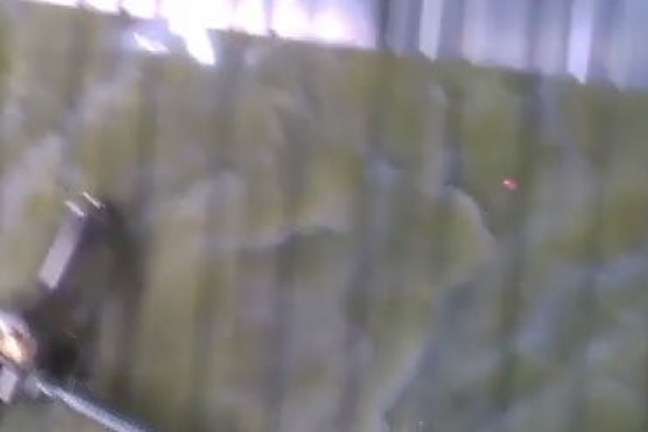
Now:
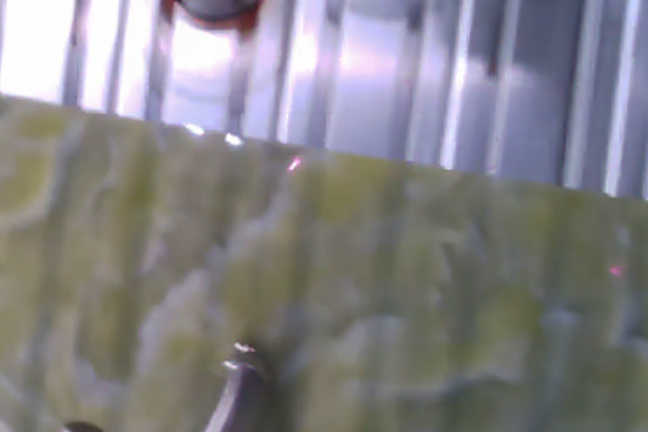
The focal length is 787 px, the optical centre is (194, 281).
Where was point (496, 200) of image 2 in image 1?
[324, 64]
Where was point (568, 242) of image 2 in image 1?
[390, 102]
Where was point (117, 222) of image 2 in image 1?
out of view
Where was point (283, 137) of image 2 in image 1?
[127, 9]
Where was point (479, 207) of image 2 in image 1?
[308, 71]
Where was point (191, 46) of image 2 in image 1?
out of view
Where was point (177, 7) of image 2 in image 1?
out of view
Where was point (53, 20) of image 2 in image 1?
out of view
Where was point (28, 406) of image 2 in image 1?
out of view
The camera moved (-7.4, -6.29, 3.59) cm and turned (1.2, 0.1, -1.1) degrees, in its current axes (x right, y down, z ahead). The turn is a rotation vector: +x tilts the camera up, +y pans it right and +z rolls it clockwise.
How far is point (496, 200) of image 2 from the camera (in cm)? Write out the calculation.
Match in image 1: (324, 64)
Lens distortion: small
Corrected for the turn = (324, 64) rotated by (-1.2, -0.1, 1.1) degrees = (326, 84)
Shift in x = 326 − 496 = -170 px
Pixels from centre = 326 − 194 = 132 px
Depth = (focal length × move right − pixels from centre × move ahead) / shift = (787 × (-7.4) − 132 × 3.59) / (-170) = (-5823.8 − 473.88) / (-170) = -6297.68 / (-170) = 37.0 cm
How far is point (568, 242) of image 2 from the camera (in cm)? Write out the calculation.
Match in image 1: (390, 102)
Lens distortion: small
Corrected for the turn = (390, 102) rotated by (-1.2, -0.1, 1.1) degrees = (391, 123)
Shift in x = 391 − 568 = -177 px
Pixels from centre = 391 − 194 = 197 px
Depth = (focal length × move right − pixels from centre × move ahead) / shift = (787 × (-7.4) − 197 × 3.59) / (-177) = (-5823.8 − 707.23) / (-177) = -6531.03 / (-177) = 36.9 cm
